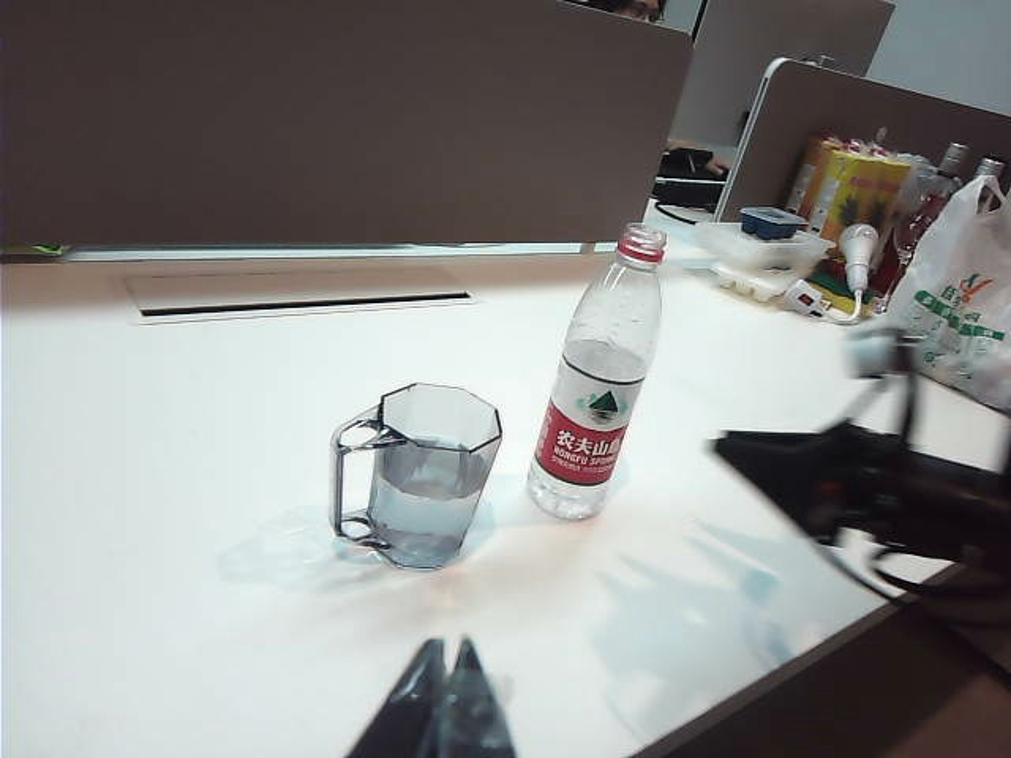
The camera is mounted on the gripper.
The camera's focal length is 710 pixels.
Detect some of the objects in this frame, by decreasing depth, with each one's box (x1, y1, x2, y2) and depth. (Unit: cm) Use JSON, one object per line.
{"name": "glass bottle", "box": [875, 142, 968, 313], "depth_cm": 128.0}
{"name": "yellow juice carton", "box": [784, 134, 842, 218], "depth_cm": 126.4}
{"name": "yellow juice carton", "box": [866, 156, 911, 234], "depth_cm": 122.9}
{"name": "yellow juice carton", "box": [809, 148, 881, 242], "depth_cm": 122.5}
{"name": "clear plastic container", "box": [695, 223, 836, 278], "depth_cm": 116.3}
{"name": "blue plastic box", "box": [741, 207, 807, 240], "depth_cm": 114.4}
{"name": "white plastic bag", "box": [888, 177, 1011, 411], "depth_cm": 96.4}
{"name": "plastic water bottle", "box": [528, 224, 667, 520], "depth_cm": 50.0}
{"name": "clear glass mug", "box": [330, 384, 501, 568], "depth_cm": 43.8}

